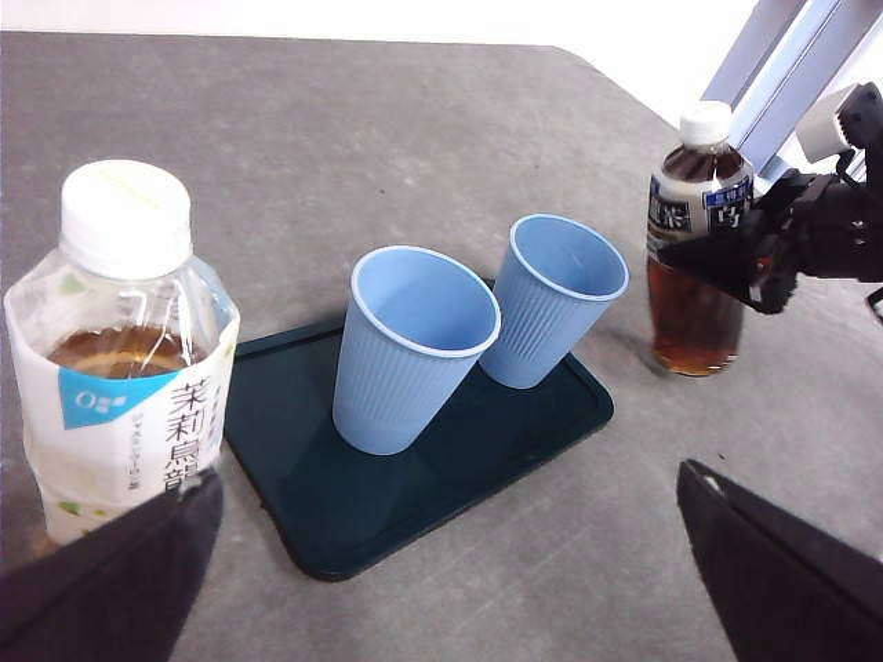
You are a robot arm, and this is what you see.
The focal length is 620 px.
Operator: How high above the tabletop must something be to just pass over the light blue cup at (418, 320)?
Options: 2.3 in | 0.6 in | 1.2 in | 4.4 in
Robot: 4.4 in
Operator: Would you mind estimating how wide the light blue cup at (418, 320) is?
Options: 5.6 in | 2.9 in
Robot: 2.9 in
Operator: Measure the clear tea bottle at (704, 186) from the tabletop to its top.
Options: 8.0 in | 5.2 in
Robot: 8.0 in
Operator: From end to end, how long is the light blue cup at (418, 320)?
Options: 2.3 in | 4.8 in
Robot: 4.8 in
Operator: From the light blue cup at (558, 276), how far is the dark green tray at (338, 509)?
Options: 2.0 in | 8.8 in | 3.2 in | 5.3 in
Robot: 8.8 in
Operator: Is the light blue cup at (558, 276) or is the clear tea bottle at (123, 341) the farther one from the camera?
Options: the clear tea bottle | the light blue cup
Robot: the light blue cup
